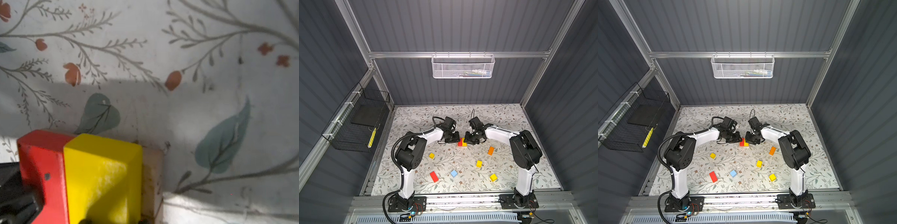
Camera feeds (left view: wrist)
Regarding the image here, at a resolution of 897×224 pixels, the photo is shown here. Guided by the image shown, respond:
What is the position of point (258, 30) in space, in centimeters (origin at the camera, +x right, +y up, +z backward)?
(3.6, 2.6, -8.2)

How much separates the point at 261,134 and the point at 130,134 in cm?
5.5

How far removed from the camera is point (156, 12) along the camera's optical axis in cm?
8.9

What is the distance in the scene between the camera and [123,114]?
10.7 cm

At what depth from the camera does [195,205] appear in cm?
10.8

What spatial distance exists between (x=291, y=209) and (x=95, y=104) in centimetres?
9.2

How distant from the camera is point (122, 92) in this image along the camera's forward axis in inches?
4.08

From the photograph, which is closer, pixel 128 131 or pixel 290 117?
pixel 290 117

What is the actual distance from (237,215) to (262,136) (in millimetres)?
35

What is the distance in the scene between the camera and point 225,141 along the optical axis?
0.10 m

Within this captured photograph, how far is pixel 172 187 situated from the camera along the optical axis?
0.359 ft

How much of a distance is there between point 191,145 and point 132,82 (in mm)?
37

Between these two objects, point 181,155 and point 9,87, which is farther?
point 9,87

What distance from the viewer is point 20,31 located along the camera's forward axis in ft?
0.37

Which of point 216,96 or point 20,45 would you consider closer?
point 216,96

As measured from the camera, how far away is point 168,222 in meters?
0.12

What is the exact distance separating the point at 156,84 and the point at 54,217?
2.99 inches

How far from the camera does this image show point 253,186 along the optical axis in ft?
0.32

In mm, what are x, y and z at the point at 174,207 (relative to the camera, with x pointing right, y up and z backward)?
(11, -44, -112)

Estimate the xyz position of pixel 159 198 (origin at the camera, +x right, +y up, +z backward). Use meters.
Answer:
(0.003, -0.037, -0.103)
